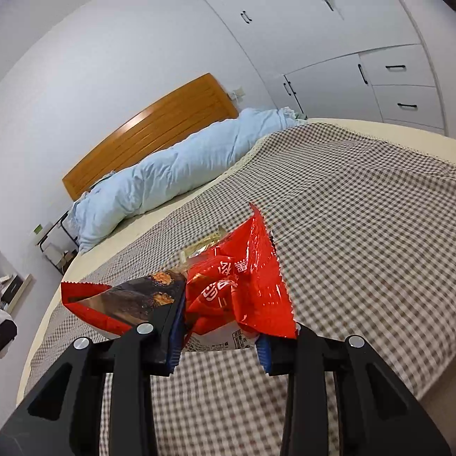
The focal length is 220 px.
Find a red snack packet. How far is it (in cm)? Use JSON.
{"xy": [235, 281], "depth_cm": 8.6}
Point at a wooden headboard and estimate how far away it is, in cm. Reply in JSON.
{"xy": [200, 103], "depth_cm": 167.7}
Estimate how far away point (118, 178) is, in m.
1.101
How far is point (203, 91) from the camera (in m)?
1.637
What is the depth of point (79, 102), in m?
1.464
